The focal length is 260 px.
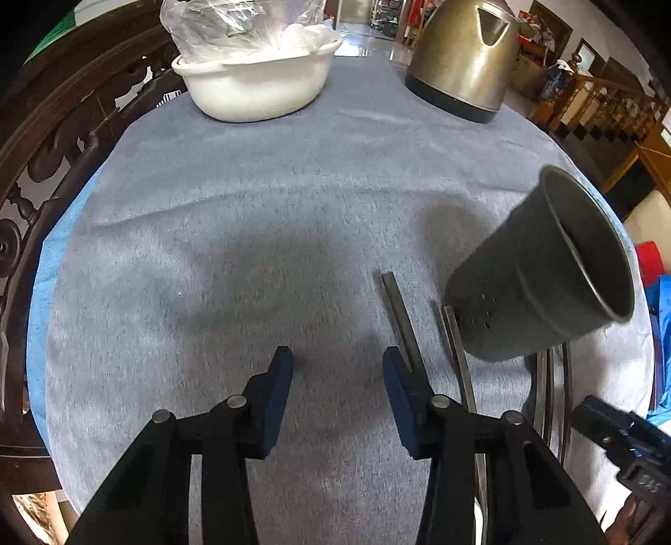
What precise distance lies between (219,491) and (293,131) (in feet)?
0.847

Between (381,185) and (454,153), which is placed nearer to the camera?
(381,185)

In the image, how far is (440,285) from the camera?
0.158 m

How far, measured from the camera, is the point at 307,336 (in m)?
0.138

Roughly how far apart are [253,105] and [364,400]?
260mm

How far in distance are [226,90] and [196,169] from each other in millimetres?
82

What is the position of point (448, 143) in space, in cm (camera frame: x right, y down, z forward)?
(12.4, -15.9, 23.1)

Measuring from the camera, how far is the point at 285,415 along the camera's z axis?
12.0 cm

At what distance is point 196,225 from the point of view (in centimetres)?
15.9

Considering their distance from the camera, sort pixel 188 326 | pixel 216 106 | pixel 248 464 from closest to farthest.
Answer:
1. pixel 248 464
2. pixel 188 326
3. pixel 216 106

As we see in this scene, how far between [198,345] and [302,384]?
63mm

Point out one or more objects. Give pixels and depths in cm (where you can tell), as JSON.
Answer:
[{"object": "metal kettle", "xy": [461, 55]}, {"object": "grey cloth", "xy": [260, 218], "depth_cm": 16.6}, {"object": "white basin", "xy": [256, 84], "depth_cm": 16.6}, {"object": "dark perforated holder", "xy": [541, 268], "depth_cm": 7.8}]

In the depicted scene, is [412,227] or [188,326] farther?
[412,227]

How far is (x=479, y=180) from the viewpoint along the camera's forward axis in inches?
8.32

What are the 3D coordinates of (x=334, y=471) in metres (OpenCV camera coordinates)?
(0.000, 0.096, 0.111)

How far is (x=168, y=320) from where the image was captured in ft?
0.433

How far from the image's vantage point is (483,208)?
0.636 feet

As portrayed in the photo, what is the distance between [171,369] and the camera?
0.398ft
